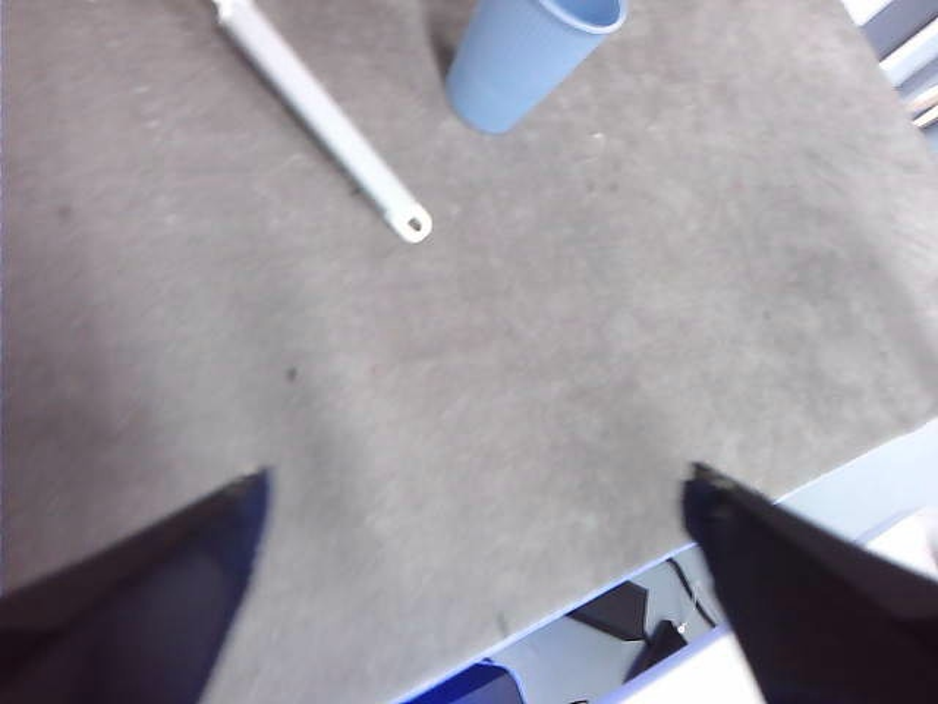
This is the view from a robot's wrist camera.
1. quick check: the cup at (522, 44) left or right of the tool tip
Right.
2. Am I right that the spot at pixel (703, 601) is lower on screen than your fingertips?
Yes.
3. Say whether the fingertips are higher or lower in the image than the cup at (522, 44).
Lower.
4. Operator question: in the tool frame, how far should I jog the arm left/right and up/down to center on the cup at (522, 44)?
Right: 0.03 m, then up: 0.10 m.
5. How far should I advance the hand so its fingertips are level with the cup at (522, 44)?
0.32 m.
